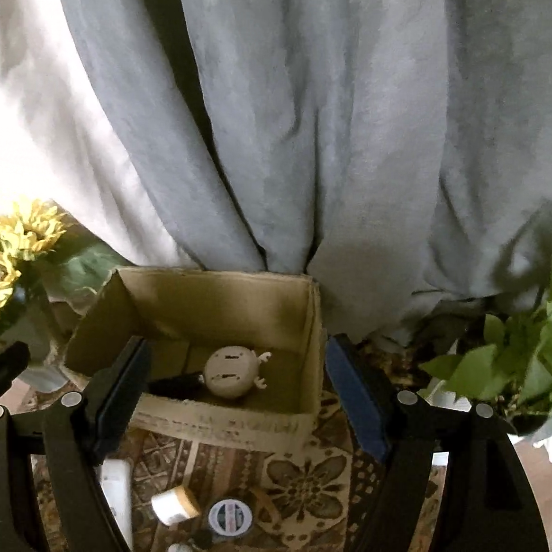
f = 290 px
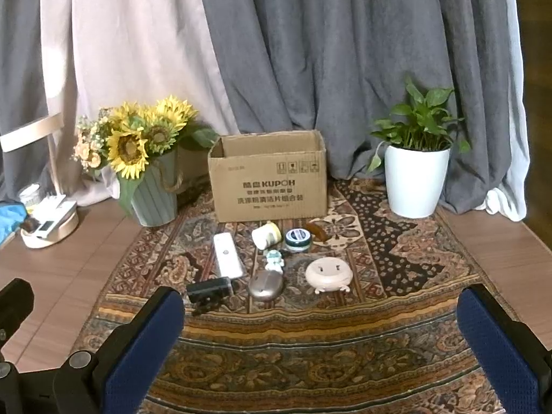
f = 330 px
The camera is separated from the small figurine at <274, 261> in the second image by 0.524 metres.
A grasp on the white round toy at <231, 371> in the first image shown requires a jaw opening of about 0.067 metres.
